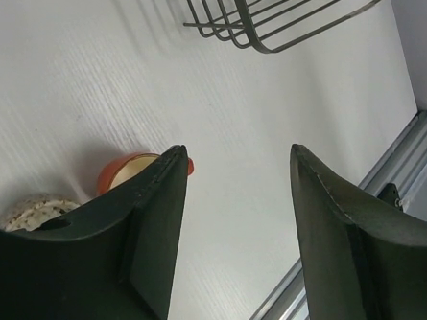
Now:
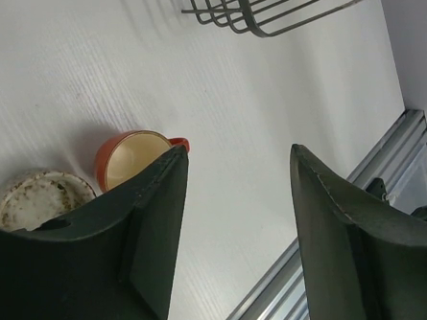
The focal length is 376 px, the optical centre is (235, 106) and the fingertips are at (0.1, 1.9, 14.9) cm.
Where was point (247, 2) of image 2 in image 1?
[247, 14]
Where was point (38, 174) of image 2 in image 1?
[38, 204]
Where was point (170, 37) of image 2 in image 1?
[172, 52]
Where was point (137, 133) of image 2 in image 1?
[141, 156]
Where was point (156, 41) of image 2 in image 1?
[158, 56]
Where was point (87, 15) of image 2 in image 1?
[85, 34]
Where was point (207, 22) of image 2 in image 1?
[209, 35]
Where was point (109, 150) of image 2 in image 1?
[112, 172]
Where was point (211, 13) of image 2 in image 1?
[213, 27]
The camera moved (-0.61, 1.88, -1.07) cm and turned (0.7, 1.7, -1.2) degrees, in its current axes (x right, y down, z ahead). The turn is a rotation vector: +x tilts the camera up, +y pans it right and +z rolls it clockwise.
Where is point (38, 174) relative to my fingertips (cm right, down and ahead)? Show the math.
In image 1: (38, 204)
Lens distortion: small
Without the rotation = (38, 204) rotated by (-0.7, -1.7, 1.2) degrees = (21, 206)
Disparity in y = 206 - 174 = 32 px
Pixels from centre = 206 - 106 = 100 px
Depth = (focal length · move down - pixels from centre · move ahead) / disparity = (376 · 1.88 - 100 · (-1.07)) / 32 = (706.88 - (-107)) / 32 = 813.88 / 32 = 25.4 cm
Right of the camera = (x - centre x) · depth / focal length = (38 - 235) · 25.4 / 376 = -13.3 cm
Down from the camera = (y - centre y) · depth / focal length = (174 - 106) · 25.4 / 376 = 4.6 cm
From the fingertips = (right, down, depth) - fingertips = (-13.3, 4.6, 25.4) - (0.1, 1.9, 14.9) = (-13.4, 2.7, 10.5) cm
Would the fingertips close on that exact spot? no
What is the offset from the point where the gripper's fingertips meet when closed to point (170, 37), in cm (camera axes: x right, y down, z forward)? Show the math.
In image 1: (172, 52)
Lens distortion: small
Without the rotation = (172, 52) rotated by (-0.7, -1.7, 1.2) degrees = (162, 55)
Disparity in y = 55 - 37 = 18 px
Pixels from centre = 55 - 106 = -51 px
Depth = (focal length · move down - pixels from centre · move ahead) / disparity = (376 · 1.88 - (-51) · (-1.07)) / 18 = (706.88 - 54.57) / 18 = 652.31 / 18 = 36.2 cm
Right of the camera = (x - centre x) · depth / focal length = (170 - 235) · 36.2 / 376 = -6.3 cm
Down from the camera = (y - centre y) · depth / focal length = (37 - 106) · 36.2 / 376 = -6.6 cm
From the fingertips = (right, down, depth) - fingertips = (-6.3, -6.6, 36.2) - (0.1, 1.9, 14.9) = (-6.4, -8.5, 21.3) cm
Would the fingertips close on that exact spot? no
